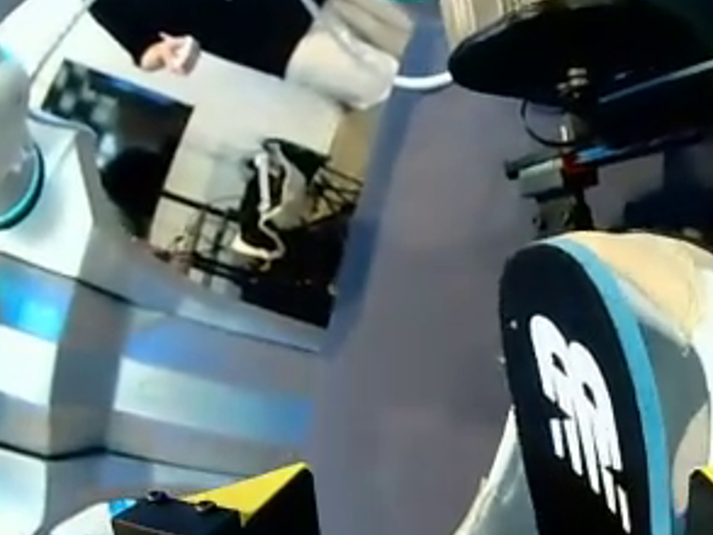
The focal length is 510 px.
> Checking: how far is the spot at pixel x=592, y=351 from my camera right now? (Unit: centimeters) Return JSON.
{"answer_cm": 10.5}
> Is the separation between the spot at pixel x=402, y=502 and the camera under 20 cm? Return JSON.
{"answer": false}
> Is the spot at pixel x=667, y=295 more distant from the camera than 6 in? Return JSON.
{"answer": false}
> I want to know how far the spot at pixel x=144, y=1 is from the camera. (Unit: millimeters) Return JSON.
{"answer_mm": 1159}
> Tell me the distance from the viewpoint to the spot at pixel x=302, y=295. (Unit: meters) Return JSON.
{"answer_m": 2.348}
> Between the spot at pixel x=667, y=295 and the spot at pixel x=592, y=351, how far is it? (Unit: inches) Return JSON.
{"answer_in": 1.0}
